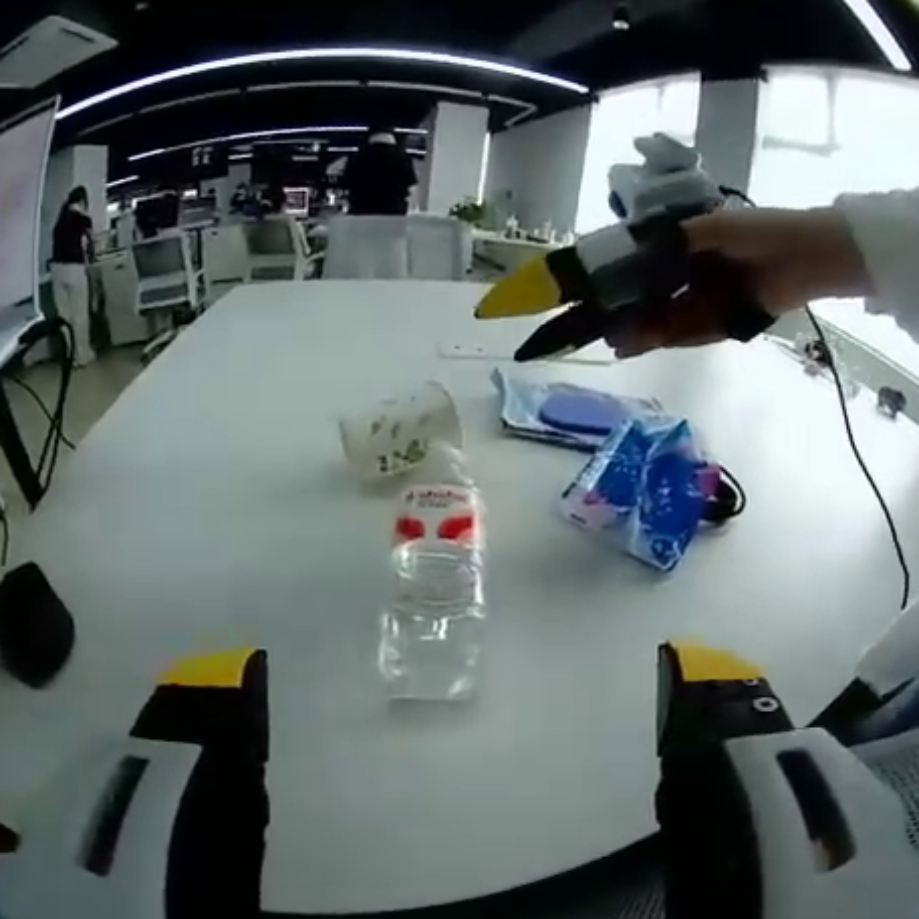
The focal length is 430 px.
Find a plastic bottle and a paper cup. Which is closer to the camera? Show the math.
Plastic bottle: pixel (430, 651), depth ≈ 21.3 cm
Paper cup: pixel (389, 438), depth ≈ 31.2 cm
Depths: 21.3 < 31.2
Closer: plastic bottle
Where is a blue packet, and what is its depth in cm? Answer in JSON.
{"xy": [635, 494], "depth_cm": 29.1}
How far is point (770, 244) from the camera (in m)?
0.170
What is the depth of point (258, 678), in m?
0.087
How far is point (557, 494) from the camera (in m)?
0.349
